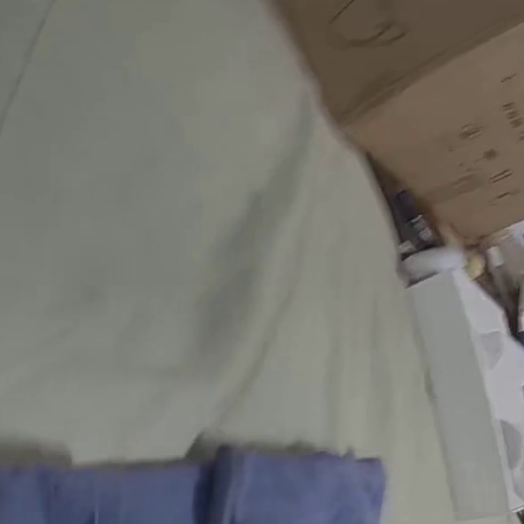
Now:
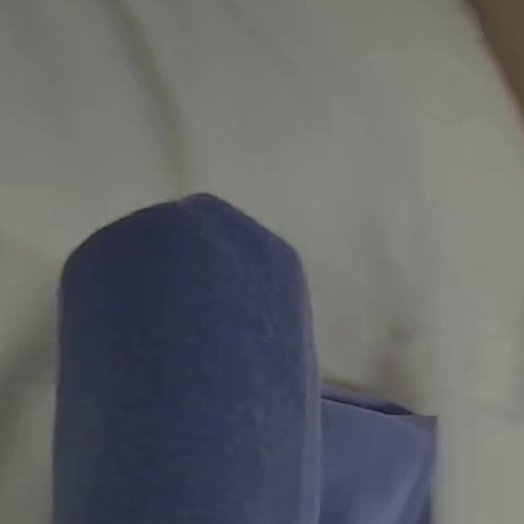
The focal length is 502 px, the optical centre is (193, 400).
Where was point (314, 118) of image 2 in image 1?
out of view
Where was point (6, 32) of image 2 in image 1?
out of view
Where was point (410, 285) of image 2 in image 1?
out of view
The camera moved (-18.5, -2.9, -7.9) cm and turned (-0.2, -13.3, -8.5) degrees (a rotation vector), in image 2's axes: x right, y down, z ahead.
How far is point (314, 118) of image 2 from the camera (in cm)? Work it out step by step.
In image 1: out of view, so can't triangulate
Depth ≈ 27.9 cm
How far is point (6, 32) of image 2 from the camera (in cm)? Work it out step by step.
In image 1: out of view, so can't triangulate
Depth ≈ 18.1 cm
